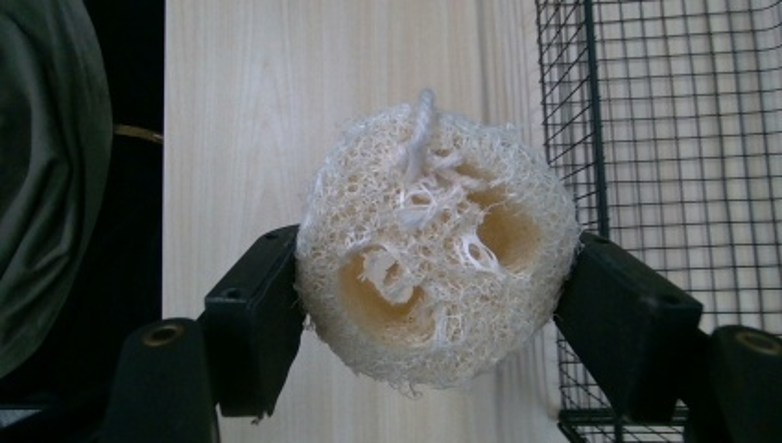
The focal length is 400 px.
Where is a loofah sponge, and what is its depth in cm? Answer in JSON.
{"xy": [438, 233], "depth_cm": 7.8}
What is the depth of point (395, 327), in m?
0.08
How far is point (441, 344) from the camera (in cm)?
7.8
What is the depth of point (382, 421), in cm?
23.9
